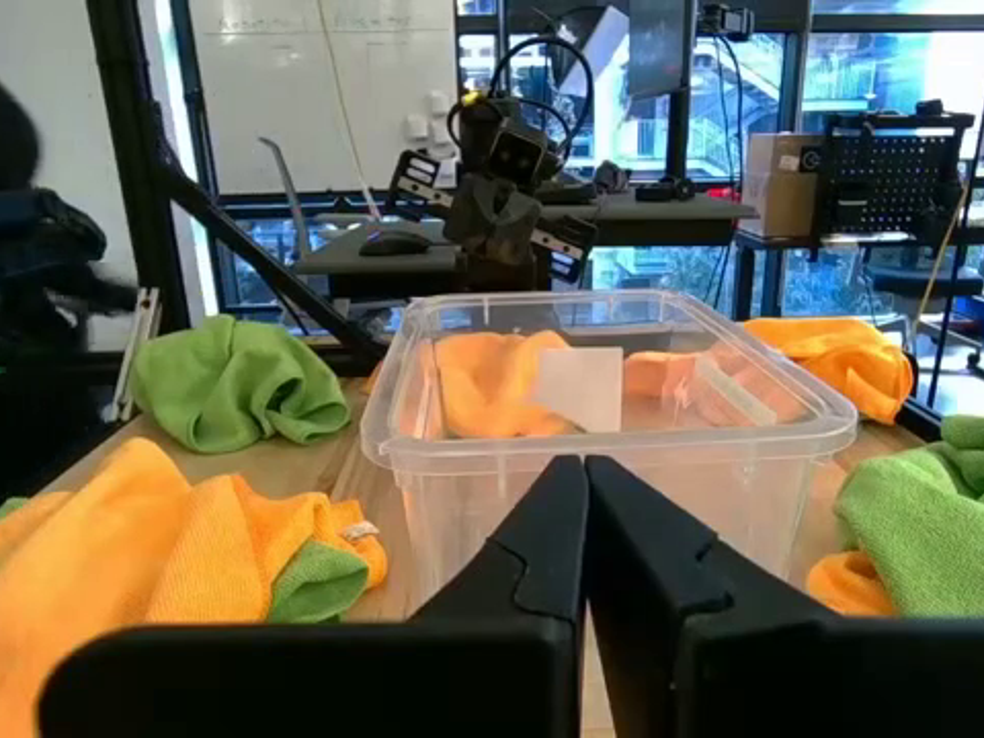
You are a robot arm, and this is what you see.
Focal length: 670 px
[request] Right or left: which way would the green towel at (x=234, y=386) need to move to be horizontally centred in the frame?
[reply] right
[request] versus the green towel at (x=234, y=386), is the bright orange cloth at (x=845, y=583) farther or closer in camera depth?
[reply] closer
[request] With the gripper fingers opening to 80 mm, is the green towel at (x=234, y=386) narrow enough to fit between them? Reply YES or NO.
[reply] NO
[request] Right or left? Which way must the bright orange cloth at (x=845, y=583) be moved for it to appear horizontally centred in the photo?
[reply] left
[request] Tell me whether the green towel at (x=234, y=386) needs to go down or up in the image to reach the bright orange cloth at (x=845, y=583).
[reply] down
